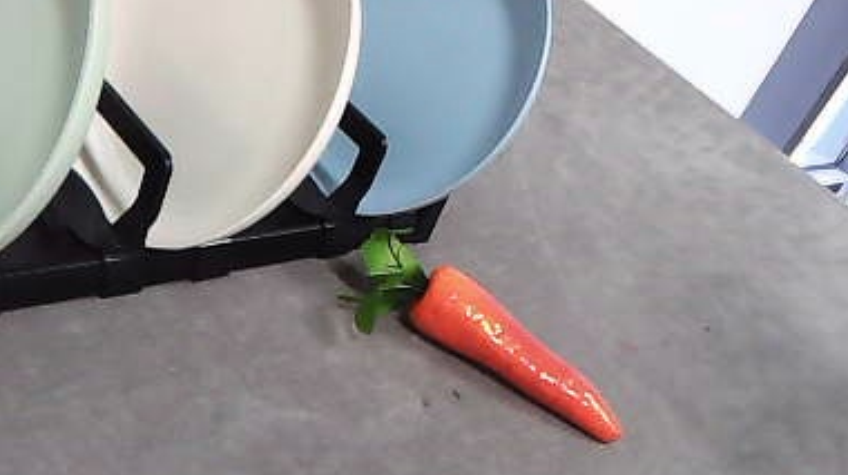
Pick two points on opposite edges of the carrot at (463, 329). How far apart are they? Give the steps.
Real span ≈ 15.9 cm
Edge pixels: (368, 276), (612, 412)
Apparent span = √((612 - 368)² + (412 - 276)²) = 279 px
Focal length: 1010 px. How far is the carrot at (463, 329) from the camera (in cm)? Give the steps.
Depth = focal length · real span / apparent span = 1010 · 15.9 / 279 = 57.6 cm
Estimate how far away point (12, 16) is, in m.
0.45
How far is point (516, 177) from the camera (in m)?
0.79
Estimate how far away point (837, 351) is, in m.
0.77
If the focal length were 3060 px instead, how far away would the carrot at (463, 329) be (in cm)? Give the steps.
Depth = focal length · real span / apparent span = 3060 · 15.9 / 279 = 174.4 cm
